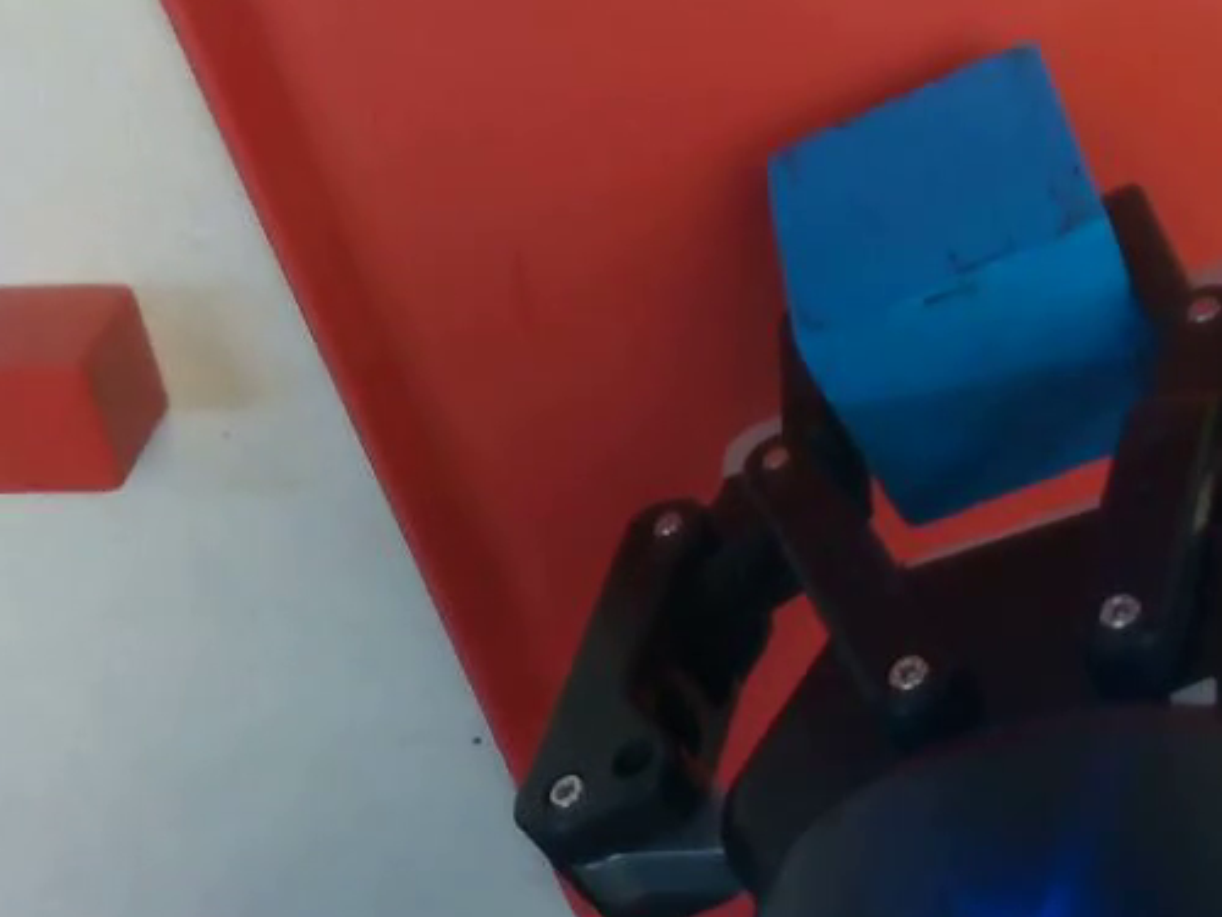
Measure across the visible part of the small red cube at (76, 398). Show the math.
True size ≈ 4.1 cm
Opposite edges: (76, 284), (76, 492)
Apparent size = 492 - 284 = 208 px
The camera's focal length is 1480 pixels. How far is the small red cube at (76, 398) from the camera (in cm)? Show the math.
Depth = focal length · true size / apparent size = 1480 · 4.1 / 208 = 29.2 cm
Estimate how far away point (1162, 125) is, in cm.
27.8
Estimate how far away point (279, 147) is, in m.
0.27
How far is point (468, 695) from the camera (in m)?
0.36
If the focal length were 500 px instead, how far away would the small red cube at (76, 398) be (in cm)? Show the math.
Depth = focal length · true size / apparent size = 500 · 4.1 / 208 = 9.9 cm
